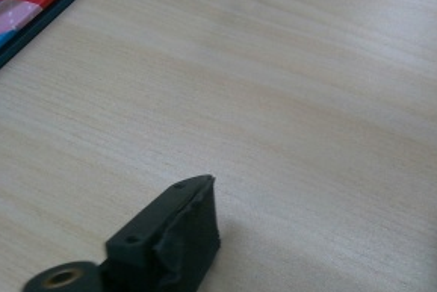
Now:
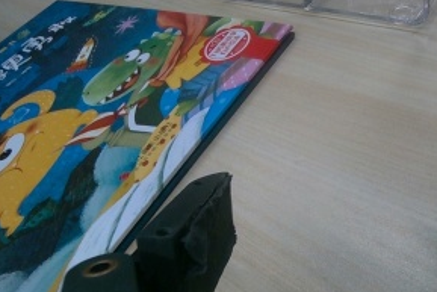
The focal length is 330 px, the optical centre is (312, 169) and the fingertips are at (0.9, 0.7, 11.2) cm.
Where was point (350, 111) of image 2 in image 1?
[148, 72]
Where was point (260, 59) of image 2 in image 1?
[37, 4]
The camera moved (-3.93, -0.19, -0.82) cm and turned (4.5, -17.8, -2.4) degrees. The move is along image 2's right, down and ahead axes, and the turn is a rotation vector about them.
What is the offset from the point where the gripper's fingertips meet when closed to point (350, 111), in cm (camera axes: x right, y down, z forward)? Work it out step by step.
Same point in image 1: (148, 72)
Lens distortion: small
With the camera's turn undone = (148, 72) rotated by (-4.5, 17.8, 2.4) degrees = (267, 103)
Shift in x = 267 - 350 = -83 px
Pixels from centre = 267 - 312 = -45 px
Depth = (focal length · move right - pixels from centre · move ahead) / shift = (330 · (-3.93) - (-45) · (-0.82)) / (-83) = (-1296.9 - 36.9) / (-83) = -1333.8 / (-83) = 16.1 cm
Right of the camera = (x - centre x) · depth / focal length = (350 - 312) · 16.1 / 330 = 1.9 cm
Down from the camera = (y - centre y) · depth / focal length = (111 - 169) · 16.1 / 330 = -2.8 cm
From the fingertips = (right, down, depth) - fingertips = (1.9, -2.8, 16.1) - (0.9, 0.7, 11.2) = (1.0, -3.5, 4.9) cm
If I closed now, would that point be between the fingertips? no
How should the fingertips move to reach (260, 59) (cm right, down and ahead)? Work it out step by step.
Same point in image 1: (37, 4)
Lens distortion: small
With the camera's turn undone = (37, 4) rotated by (-4.5, 17.8, 2.4) degrees = (189, 52)
Shift in x = 189 - 260 = -71 px
Pixels from centre = 189 - 312 = -123 px
Depth = (focal length · move right - pixels from centre · move ahead) / shift = (330 · (-3.93) - (-123) · (-0.82)) / (-71) = (-1296.9 - 100.86) / (-71) = -1397.76 / (-71) = 19.7 cm
Right of the camera = (x - centre x) · depth / focal length = (260 - 312) · 19.7 / 330 = -3.1 cm
Down from the camera = (y - centre y) · depth / focal length = (59 - 169) · 19.7 / 330 = -6.6 cm
From the fingertips = (right, down, depth) - fingertips = (-3.1, -6.6, 19.7) - (0.9, 0.7, 11.2) = (-4.0, -7.3, 8.5) cm
If I closed now, would that point be between the fingertips? no
